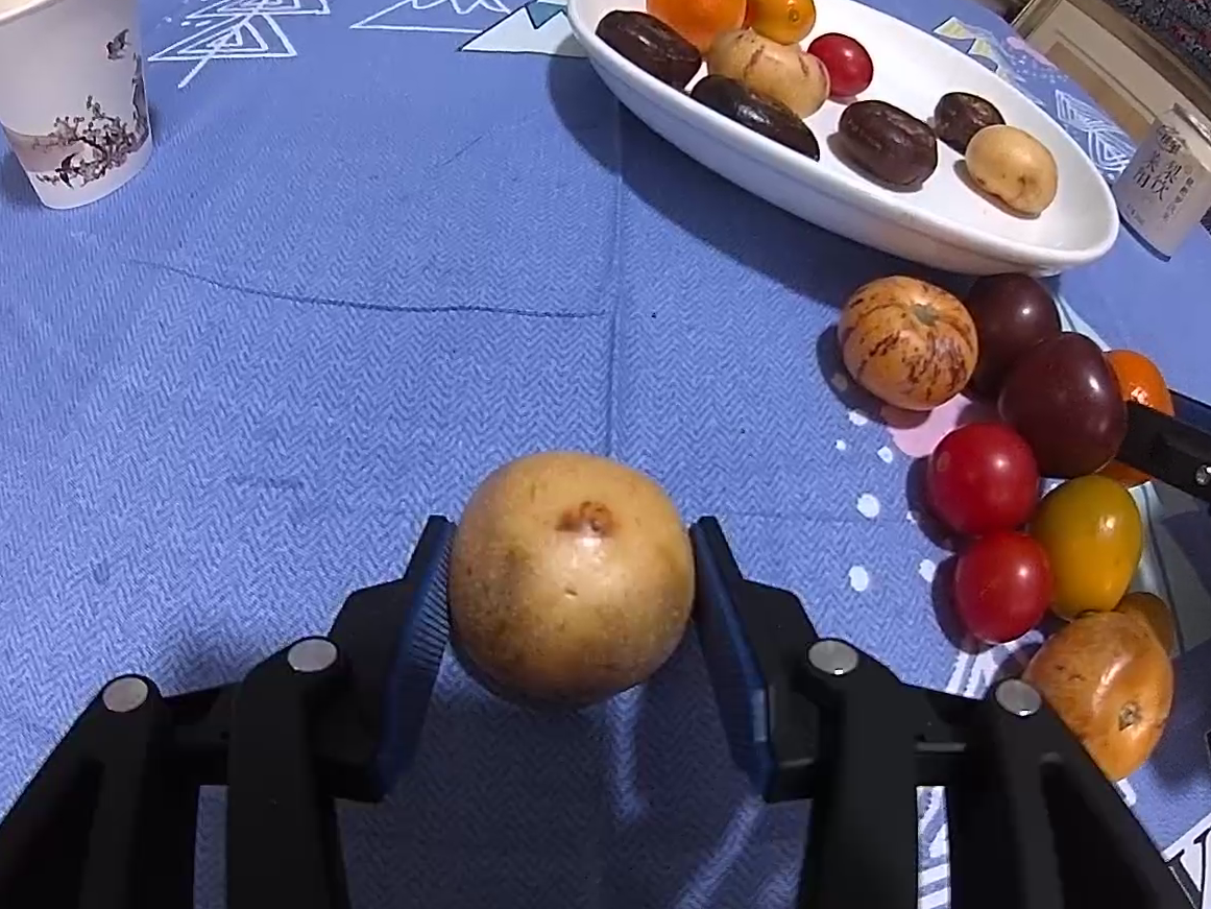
**Before I pick it up, is the tan round fruit near [571, 577] wider than 6 cm? Return a boolean.**
False

**Which has the larger distance to the camera, the tan round fruit near [571, 577] or the paper cup?**
The paper cup

**Please report the distance between the lens and the white plate. (in centimeters) Roughly is fine.**
About 15 cm

